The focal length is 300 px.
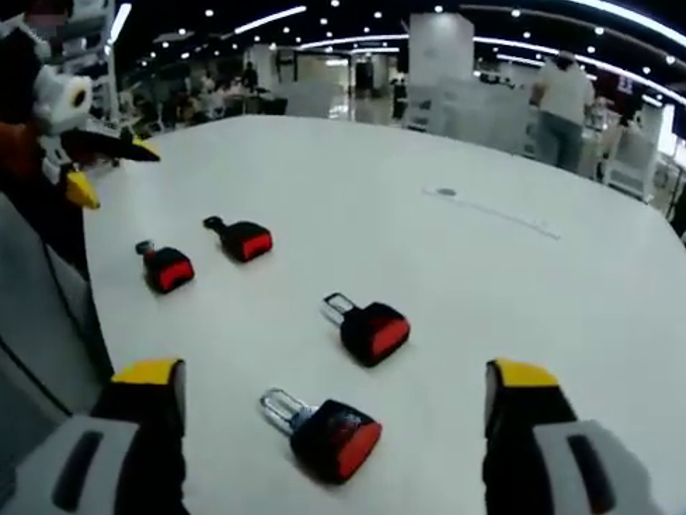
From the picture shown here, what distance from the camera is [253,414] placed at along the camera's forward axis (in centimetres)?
20.1

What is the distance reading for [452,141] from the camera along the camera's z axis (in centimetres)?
107.6

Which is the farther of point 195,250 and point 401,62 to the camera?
point 401,62

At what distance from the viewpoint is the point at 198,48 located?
4.359m

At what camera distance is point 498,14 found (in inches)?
131.81

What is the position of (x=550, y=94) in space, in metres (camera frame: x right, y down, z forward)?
(1.698, -1.234, 1.658)

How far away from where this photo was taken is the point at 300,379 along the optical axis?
0.234 m

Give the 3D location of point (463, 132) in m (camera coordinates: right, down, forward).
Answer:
(0.551, -0.545, 1.165)

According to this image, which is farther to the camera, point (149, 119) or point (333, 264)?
point (149, 119)

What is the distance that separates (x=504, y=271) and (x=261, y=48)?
688.3 cm

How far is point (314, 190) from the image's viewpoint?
0.587 m

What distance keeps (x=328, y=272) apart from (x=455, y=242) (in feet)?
0.666

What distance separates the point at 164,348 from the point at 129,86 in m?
6.069

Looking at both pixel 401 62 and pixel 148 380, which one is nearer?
pixel 148 380

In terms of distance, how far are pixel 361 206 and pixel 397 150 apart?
457 millimetres

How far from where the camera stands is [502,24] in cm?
367.1

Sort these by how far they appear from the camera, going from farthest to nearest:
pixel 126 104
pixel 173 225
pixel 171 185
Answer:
pixel 126 104, pixel 171 185, pixel 173 225

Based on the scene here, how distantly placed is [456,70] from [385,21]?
2.050 metres

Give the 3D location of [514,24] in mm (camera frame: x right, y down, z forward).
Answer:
(3361, -4213, 3530)

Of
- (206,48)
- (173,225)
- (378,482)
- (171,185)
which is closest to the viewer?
(378,482)

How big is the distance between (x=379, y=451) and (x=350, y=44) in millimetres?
6949

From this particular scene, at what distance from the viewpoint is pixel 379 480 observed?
0.161m

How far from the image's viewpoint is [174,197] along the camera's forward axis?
1.838 feet
